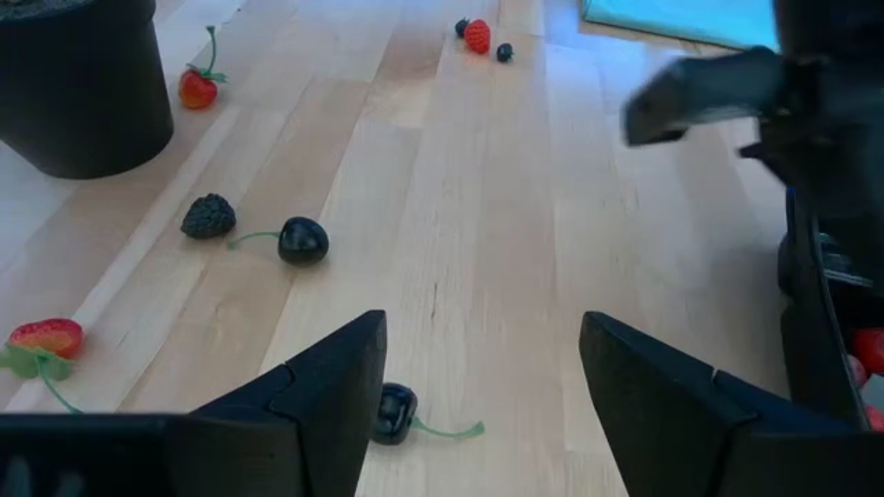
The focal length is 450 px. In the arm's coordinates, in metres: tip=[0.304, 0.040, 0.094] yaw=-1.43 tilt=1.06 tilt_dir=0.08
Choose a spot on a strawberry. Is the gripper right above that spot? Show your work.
Strawberry: pixel (44, 338)
Where the gripper would land: (447, 456)
Offset right in the image: about -0.169 m
Offset up in the image: about 0.036 m
Image right, in the arm's axes = (cos(yaw), sin(yaw)) = (cos(-1.43), sin(-1.43)) = (0.140, -0.990)
Image up, in the arm's axes = (-sin(yaw), cos(yaw)) = (0.990, 0.140)
Move = offset right * image right + offset up * image up = -0.169 * (0.140, -0.990) + 0.036 * (0.990, 0.140) = (0.012, 0.172) m
Goal = tip + move = (0.304, 0.040) + (0.012, 0.172) = (0.316, 0.212) m
Length of the move = sqrt(0.012^2 + 0.172^2) = 0.172 m
Lined up (within 0.02 m)? 0.172 >= 0.02, so no
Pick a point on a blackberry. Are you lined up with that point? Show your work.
Blackberry: pixel (209, 217)
Where the gripper would land: (447, 456)
Offset right in the image: about -0.126 m
Offset up in the image: about 0.109 m
Image right, in the arm's axes = (cos(yaw), sin(yaw)) = (cos(-1.43), sin(-1.43)) = (0.140, -0.990)
Image up, in the arm's axes = (-sin(yaw), cos(yaw)) = (0.990, 0.140)
Move = offset right * image right + offset up * image up = -0.126 * (0.140, -0.990) + 0.109 * (0.990, 0.140) = (0.090, 0.140) m
Goal = tip + move = (0.304, 0.040) + (0.090, 0.140) = (0.394, 0.180) m
Length of the move = sqrt(0.090^2 + 0.140^2) = 0.166 m
Lined up (within 0.02 m)? 0.166 >= 0.02, so no
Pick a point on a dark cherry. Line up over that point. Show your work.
Dark cherry: pixel (301, 240)
Where the gripper would land: (447, 456)
Offset right in the image: about -0.075 m
Offset up in the image: about 0.095 m
Image right, in the arm's axes = (cos(yaw), sin(yaw)) = (cos(-1.43), sin(-1.43)) = (0.140, -0.990)
Image up, in the arm's axes = (-sin(yaw), cos(yaw)) = (0.990, 0.140)
Move = offset right * image right + offset up * image up = -0.075 * (0.140, -0.990) + 0.095 * (0.990, 0.140) = (0.084, 0.088) m
Goal = tip + move = (0.304, 0.040) + (0.084, 0.088) = (0.388, 0.128) m
Length of the move = sqrt(0.084^2 + 0.088^2) = 0.122 m
Already lined up (within 0.02 m)? 0.122 >= 0.02, so no
